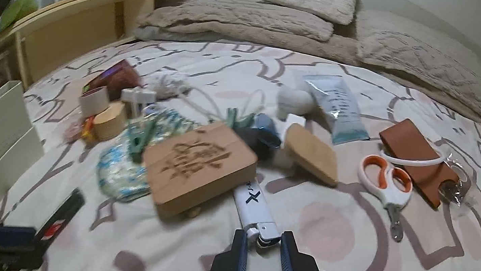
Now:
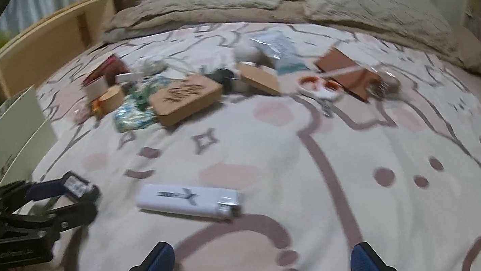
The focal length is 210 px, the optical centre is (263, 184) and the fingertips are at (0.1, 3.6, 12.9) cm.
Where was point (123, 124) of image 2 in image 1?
[104, 184]
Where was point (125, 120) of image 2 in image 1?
[109, 177]
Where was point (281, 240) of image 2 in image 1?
out of view
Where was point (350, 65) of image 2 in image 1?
[427, 155]
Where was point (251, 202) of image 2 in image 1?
out of view
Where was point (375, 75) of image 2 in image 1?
[453, 173]
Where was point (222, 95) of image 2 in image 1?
[255, 171]
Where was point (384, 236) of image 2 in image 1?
out of view
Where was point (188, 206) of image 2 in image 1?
out of view
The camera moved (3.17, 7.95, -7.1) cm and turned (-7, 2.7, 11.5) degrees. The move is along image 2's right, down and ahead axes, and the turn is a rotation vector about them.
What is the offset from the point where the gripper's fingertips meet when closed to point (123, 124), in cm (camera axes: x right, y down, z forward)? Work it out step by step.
Match in image 1: (104, 184)
Lens distortion: too large to triangulate
Depth by eye ≈ 20.1 cm
Right of the camera ≈ -16.8 cm
Down from the camera ≈ -7.0 cm
Offset = (right, down, depth) - fingertips = (-16.8, -7.0, 20.1) - (0.1, 3.6, 12.9) = (-16.9, -10.6, 7.2) cm
Between the fingers? no
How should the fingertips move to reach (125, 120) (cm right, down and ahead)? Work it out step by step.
Match in image 1: (109, 177)
Lens distortion: too large to triangulate
Depth by eye ≈ 20.4 cm
Right of the camera ≈ -16.7 cm
Down from the camera ≈ -7.7 cm
Offset = (right, down, depth) - fingertips = (-16.7, -7.7, 20.4) - (0.1, 3.6, 12.9) = (-16.8, -11.3, 7.5) cm
Between the fingers? no
